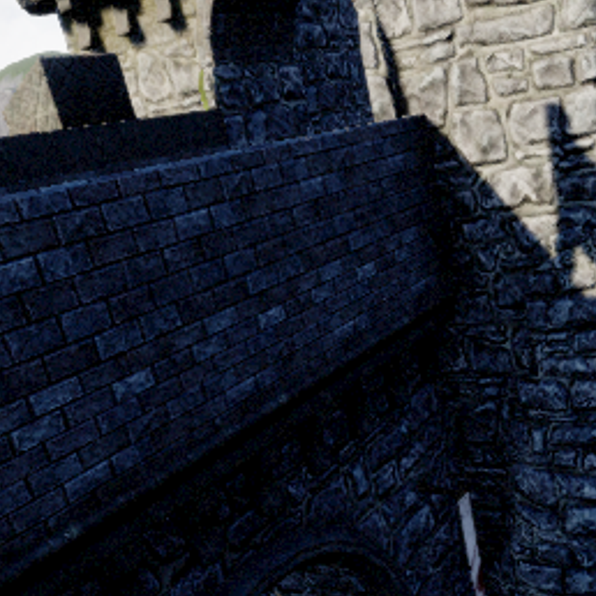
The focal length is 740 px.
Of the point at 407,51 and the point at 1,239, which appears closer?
the point at 1,239

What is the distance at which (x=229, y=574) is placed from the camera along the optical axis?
26.2 feet

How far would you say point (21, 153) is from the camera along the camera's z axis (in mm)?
10185

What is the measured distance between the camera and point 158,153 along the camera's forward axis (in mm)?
11821

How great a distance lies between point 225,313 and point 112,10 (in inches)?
327

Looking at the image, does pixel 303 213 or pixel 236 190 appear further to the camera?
pixel 303 213

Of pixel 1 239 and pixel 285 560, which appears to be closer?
pixel 1 239

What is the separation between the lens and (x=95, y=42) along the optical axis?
46.8ft

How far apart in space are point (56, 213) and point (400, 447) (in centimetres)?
631

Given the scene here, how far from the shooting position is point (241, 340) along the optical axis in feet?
25.2

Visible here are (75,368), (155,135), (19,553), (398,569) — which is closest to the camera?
(19,553)

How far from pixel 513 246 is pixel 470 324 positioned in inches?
57.5

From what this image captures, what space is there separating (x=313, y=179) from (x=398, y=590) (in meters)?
5.81

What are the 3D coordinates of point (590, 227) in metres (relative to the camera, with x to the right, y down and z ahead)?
(3.95, -0.93, 9.69)

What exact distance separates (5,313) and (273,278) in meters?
2.95

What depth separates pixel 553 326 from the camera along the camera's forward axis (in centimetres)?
1018

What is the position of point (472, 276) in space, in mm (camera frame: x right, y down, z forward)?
(2660, -295, 10990)

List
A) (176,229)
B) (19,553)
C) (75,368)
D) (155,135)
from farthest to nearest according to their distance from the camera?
(155,135) > (176,229) > (75,368) > (19,553)

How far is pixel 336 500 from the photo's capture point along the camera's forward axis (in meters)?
9.48

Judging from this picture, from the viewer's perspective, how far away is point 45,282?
611 centimetres

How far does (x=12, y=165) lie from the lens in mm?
10077

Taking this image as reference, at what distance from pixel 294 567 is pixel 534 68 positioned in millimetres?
6930

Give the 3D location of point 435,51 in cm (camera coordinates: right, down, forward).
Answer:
(194, -326, 1044)
